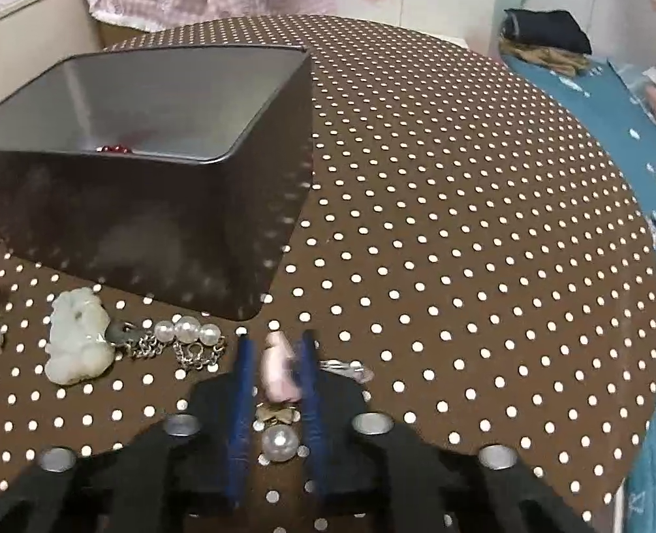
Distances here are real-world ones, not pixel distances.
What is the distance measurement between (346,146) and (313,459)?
0.611 ft

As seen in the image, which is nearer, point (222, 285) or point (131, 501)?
point (131, 501)

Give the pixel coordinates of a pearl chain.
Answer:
(183, 336)

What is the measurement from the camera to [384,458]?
7.1 cm

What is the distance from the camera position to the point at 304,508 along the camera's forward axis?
4.08 inches

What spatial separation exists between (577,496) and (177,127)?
24.8cm

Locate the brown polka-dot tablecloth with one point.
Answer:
(444, 242)

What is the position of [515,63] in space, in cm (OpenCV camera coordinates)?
(66.8, -67.6, 115.4)

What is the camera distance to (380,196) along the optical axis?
0.646ft

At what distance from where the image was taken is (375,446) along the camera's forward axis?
0.243 ft

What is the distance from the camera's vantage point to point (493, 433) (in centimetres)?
12.0

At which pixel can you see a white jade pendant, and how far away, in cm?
(74, 343), 12.5 cm

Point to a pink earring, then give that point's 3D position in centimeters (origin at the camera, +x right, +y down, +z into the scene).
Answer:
[281, 363], at (-1.5, 3.2, 13.0)

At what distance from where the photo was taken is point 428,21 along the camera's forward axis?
1.41 metres

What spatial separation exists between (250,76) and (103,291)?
11.8cm

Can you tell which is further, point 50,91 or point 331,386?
point 50,91

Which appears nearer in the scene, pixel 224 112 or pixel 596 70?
pixel 224 112

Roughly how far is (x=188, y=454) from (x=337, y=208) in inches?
5.50

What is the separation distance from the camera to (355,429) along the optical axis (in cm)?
7.9

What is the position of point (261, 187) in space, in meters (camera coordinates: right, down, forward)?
(-0.021, -0.025, 0.127)

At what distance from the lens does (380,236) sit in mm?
179
